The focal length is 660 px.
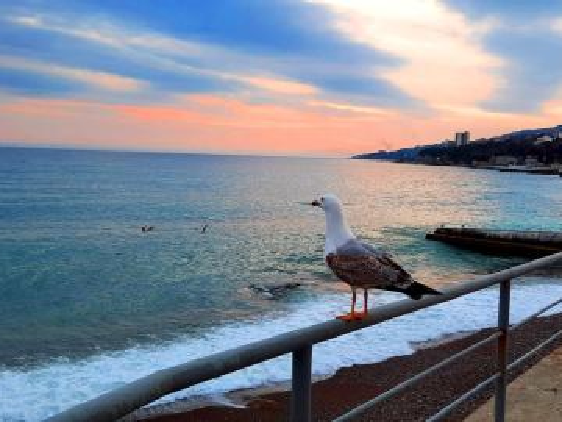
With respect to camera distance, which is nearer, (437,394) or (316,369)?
(437,394)

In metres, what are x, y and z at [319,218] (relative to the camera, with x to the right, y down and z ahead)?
(2.97, 0.55, 50.51)

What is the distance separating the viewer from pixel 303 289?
21088 mm

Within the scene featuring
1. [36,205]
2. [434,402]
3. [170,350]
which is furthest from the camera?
[36,205]

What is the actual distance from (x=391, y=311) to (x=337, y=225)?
1.60 ft

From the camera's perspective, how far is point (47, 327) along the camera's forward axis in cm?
1697

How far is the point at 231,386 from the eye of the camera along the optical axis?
34.3 ft

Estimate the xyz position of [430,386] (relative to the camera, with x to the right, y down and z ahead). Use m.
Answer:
(2.16, 2.55, 9.36)

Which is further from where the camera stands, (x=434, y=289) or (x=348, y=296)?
(x=348, y=296)

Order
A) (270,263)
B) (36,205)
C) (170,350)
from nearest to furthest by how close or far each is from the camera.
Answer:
(170,350) → (270,263) → (36,205)

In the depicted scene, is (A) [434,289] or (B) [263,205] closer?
(A) [434,289]

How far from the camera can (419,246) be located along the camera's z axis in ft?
111

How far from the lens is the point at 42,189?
2910 inches

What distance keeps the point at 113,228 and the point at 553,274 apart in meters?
27.7

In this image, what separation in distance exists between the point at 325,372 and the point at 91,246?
24.6 metres

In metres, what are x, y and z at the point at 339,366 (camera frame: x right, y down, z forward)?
(1.00, 2.65, 11.14)

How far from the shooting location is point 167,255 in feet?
99.0

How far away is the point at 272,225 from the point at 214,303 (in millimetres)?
25250

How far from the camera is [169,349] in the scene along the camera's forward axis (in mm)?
14027

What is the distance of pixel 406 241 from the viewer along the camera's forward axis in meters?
36.1

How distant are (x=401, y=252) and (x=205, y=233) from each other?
13081 millimetres

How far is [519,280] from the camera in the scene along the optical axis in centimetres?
2029

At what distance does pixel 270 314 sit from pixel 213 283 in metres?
5.75
